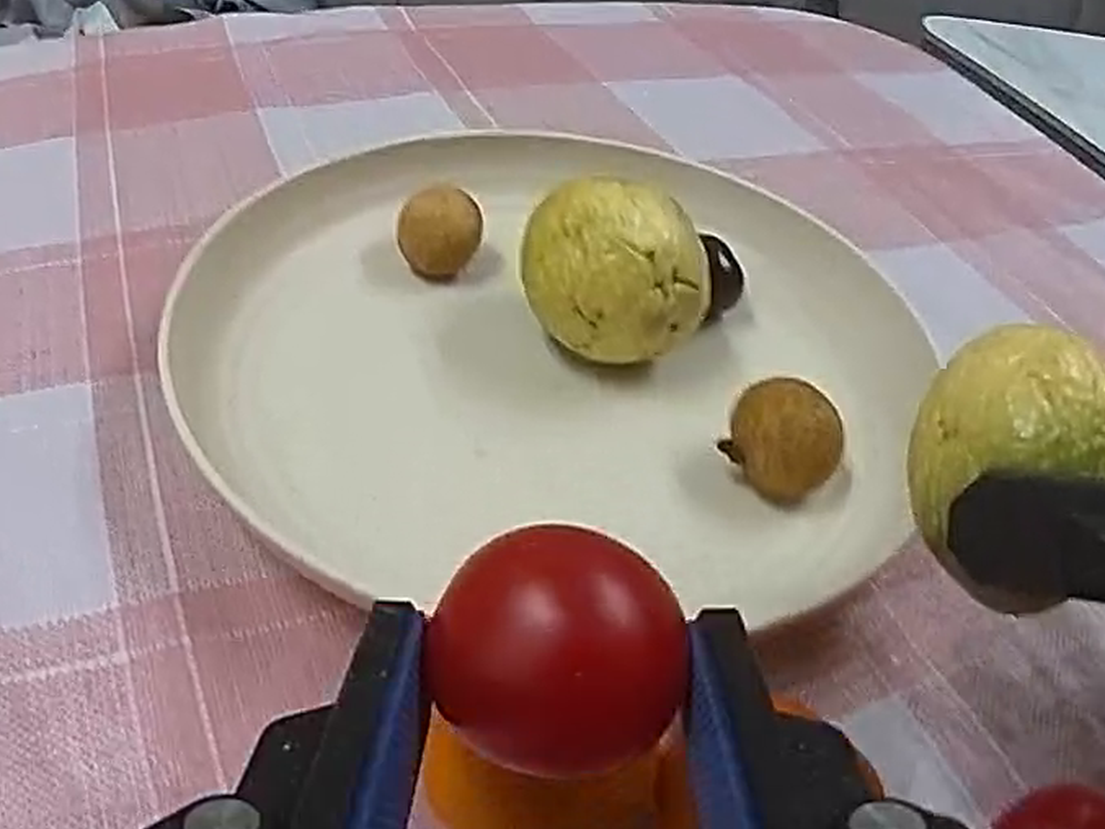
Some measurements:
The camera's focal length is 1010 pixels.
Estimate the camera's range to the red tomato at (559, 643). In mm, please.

about 107 millimeters

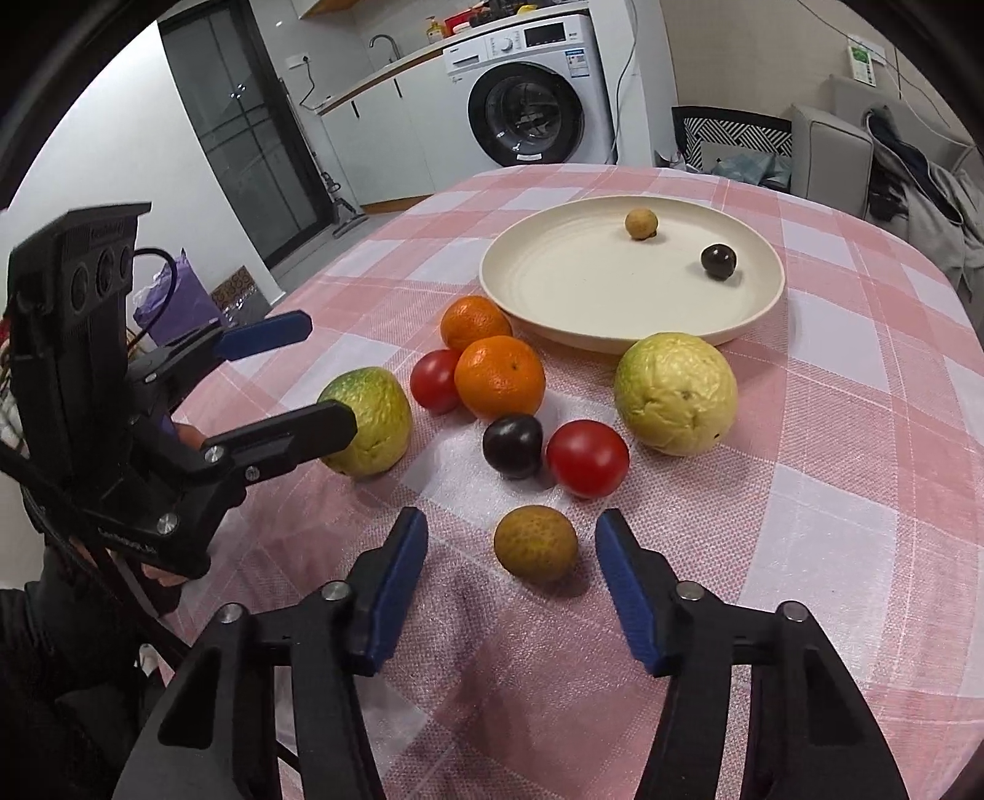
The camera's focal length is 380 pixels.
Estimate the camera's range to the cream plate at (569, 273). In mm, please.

about 240 millimeters

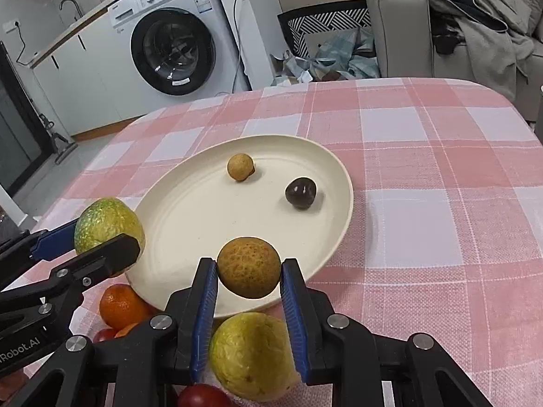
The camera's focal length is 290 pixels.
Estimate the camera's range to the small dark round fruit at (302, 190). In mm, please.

about 217 millimeters

